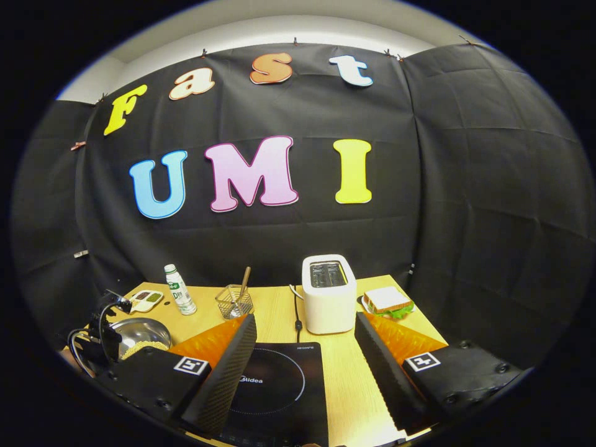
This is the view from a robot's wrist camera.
Point (416, 267) appears at a camera distance of 864 millimetres.
The distance separating point (215, 257) and point (182, 206) is roughly 300 millimetres.
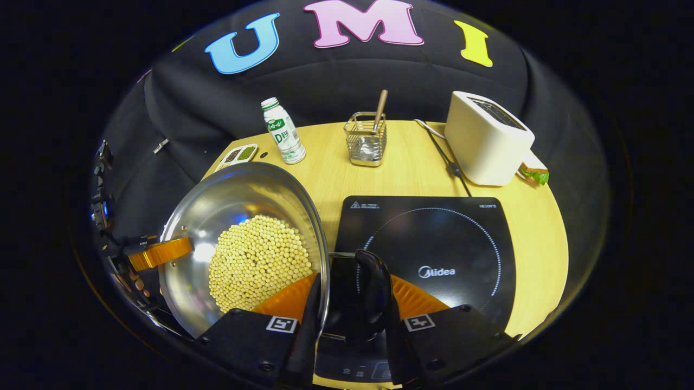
Point (405, 143) appears at a camera distance of 432 millimetres.
The distance separating point (224, 166) and point (487, 173) is roughly 748 millimetres.
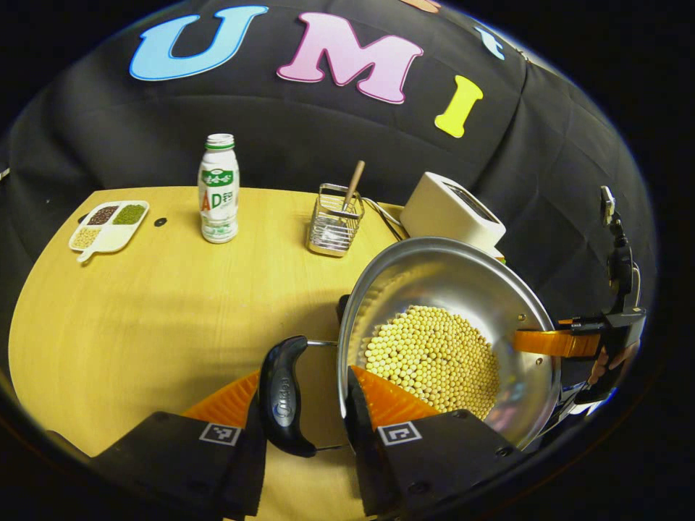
Point (456, 343) appears at a camera distance of 242 millimetres.
The distance separating point (370, 278) and point (328, 315) is roughly 162 millimetres.
